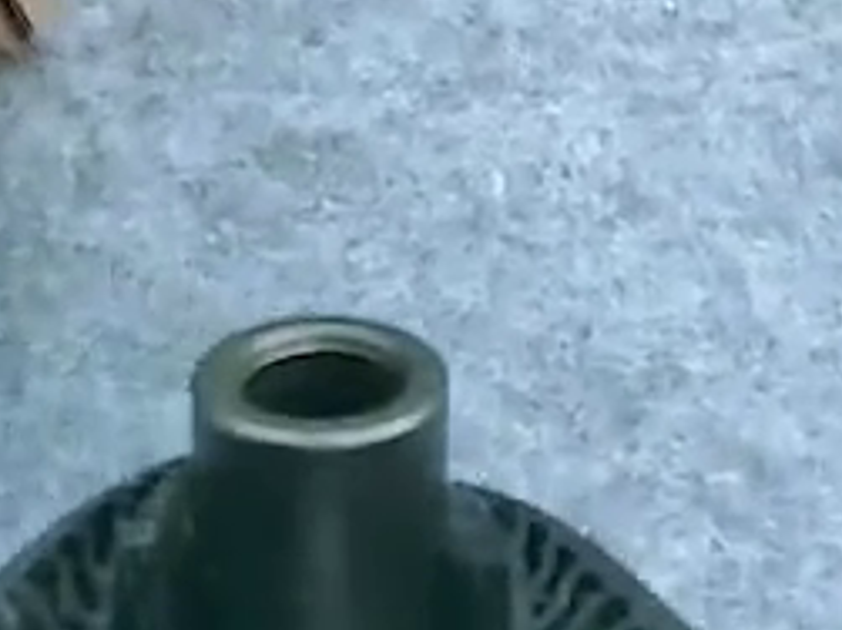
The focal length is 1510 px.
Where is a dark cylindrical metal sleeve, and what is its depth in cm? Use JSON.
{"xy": [317, 480], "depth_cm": 10.5}
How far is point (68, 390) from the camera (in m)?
0.186
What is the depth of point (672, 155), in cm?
19.1
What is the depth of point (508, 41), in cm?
19.8
